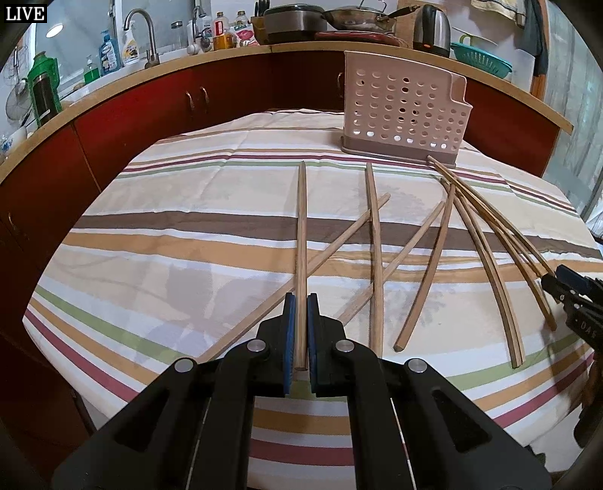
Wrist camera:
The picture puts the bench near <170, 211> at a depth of 23.5 cm.
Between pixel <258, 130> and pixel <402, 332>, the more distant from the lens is pixel <258, 130>.
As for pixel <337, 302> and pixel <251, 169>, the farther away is pixel <251, 169>.
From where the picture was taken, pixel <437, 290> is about 15.9 cm away.
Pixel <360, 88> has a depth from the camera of 23.7 cm.
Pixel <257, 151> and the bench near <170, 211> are 15.8 cm apart.
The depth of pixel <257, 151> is 32.2 cm.
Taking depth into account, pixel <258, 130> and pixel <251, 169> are 15.0 cm apart.
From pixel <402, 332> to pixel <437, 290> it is 5.0 cm.
